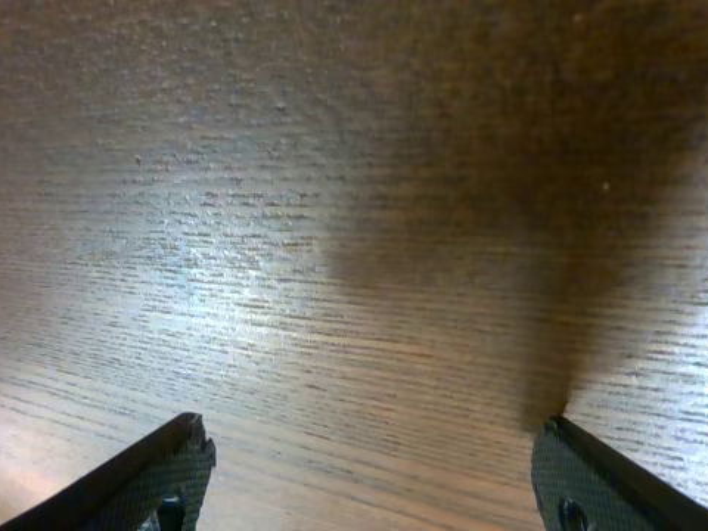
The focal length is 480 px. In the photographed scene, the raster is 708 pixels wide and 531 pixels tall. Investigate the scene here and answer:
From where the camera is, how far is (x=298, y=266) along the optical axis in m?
0.098

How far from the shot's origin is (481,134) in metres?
0.069

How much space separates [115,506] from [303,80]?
0.066 metres

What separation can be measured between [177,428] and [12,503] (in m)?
0.332

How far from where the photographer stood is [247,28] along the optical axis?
74 millimetres

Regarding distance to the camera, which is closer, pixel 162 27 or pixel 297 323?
pixel 162 27

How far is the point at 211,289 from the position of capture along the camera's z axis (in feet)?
0.373

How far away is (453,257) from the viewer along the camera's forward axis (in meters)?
0.083

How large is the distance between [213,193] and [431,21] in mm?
54

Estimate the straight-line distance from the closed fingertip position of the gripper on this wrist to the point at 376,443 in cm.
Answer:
3.0

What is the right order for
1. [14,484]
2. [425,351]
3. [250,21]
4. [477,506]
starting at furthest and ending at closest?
1. [14,484]
2. [477,506]
3. [425,351]
4. [250,21]

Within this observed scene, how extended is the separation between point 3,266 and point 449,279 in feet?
0.447

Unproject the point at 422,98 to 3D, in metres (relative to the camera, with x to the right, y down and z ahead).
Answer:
(0.010, -0.025, 0.070)

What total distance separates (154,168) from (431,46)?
2.46 inches

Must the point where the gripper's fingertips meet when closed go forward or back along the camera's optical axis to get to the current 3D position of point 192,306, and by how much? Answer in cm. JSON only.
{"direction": "forward", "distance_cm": 2.5}

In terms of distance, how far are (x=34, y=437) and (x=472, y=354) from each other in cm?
22.6

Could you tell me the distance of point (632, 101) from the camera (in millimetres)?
59

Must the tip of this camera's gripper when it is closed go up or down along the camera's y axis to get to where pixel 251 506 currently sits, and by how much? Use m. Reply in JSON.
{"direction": "down", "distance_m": 0.053}

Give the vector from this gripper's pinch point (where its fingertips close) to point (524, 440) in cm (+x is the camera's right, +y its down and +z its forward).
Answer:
(3.4, 0.3, 0.6)

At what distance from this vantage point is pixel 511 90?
2.53 inches

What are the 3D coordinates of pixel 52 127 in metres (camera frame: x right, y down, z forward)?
(-0.065, -0.030, 0.104)

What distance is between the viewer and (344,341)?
0.347 feet

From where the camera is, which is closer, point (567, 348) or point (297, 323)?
point (567, 348)

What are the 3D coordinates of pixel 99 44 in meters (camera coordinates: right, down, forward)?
(-0.046, -0.040, 0.087)

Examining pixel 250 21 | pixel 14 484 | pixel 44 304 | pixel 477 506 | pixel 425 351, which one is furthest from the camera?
pixel 14 484

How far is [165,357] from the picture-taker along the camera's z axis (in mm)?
139

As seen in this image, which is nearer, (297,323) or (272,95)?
(272,95)
